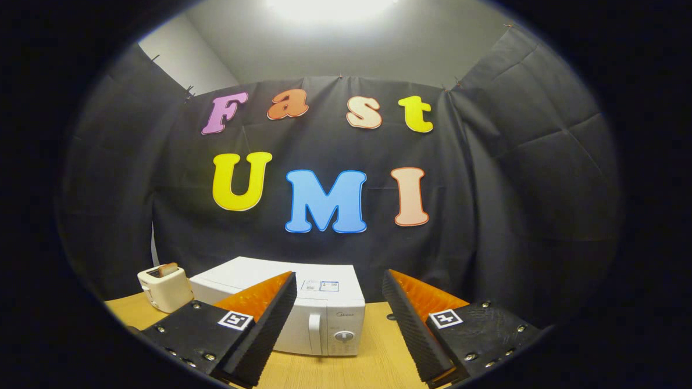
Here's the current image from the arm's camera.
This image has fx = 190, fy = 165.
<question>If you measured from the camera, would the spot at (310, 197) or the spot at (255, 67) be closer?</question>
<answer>The spot at (310, 197)</answer>
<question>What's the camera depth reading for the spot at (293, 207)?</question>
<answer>Approximately 775 millimeters</answer>
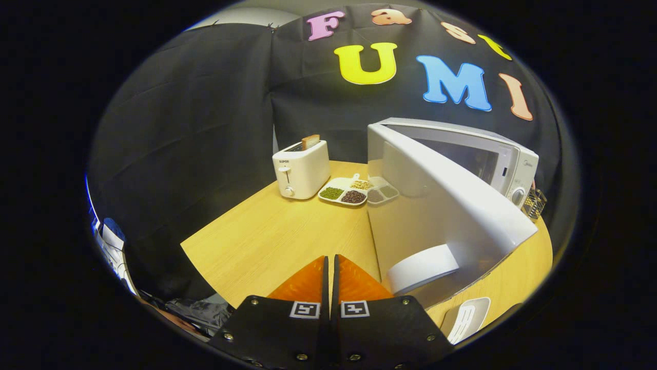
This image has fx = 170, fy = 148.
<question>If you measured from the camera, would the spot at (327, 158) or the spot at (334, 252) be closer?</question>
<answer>The spot at (334, 252)</answer>
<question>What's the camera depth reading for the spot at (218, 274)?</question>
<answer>Approximately 260 millimeters</answer>
